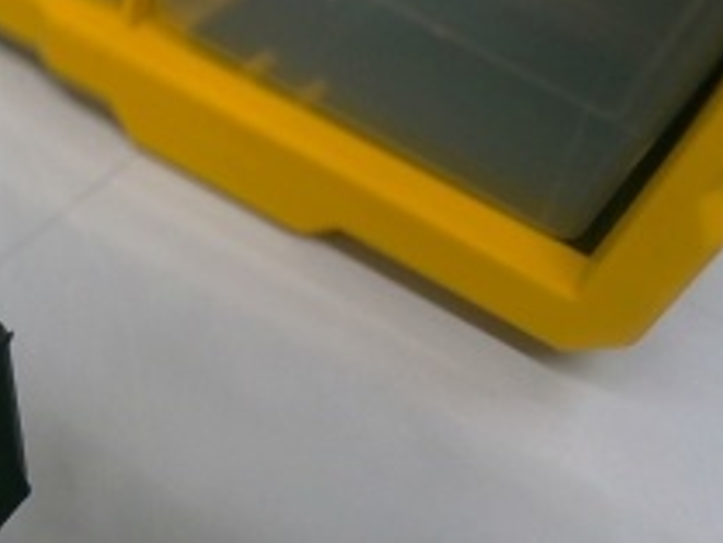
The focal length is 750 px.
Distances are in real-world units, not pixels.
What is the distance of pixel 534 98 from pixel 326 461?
0.083 m

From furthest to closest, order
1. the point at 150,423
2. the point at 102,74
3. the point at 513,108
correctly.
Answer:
the point at 102,74
the point at 513,108
the point at 150,423

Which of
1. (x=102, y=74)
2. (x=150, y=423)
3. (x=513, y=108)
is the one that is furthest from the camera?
(x=102, y=74)

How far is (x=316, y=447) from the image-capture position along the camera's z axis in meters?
0.145

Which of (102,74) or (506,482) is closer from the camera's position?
(506,482)

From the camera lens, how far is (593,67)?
0.147 meters

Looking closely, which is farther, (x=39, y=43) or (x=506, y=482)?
(x=39, y=43)

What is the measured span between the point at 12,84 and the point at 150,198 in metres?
0.051

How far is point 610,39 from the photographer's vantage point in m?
0.142

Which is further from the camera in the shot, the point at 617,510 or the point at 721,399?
the point at 721,399

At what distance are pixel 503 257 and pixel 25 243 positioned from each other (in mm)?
102

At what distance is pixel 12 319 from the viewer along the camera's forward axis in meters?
0.143

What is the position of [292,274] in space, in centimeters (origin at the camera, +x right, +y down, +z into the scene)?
(-1.6, 0.1, 17.6)

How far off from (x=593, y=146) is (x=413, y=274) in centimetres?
5.3

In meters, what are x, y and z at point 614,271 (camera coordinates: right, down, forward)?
(0.051, 0.000, 0.154)

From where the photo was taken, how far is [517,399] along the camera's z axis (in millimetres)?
170

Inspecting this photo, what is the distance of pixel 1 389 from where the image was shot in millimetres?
74

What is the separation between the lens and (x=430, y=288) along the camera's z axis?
186 millimetres

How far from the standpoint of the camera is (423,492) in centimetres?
14.5

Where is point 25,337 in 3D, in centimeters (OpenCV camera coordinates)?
(-6.5, 1.3, 14.1)

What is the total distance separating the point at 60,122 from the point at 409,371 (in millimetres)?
106

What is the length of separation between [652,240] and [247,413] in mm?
85

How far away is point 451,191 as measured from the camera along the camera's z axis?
0.171m
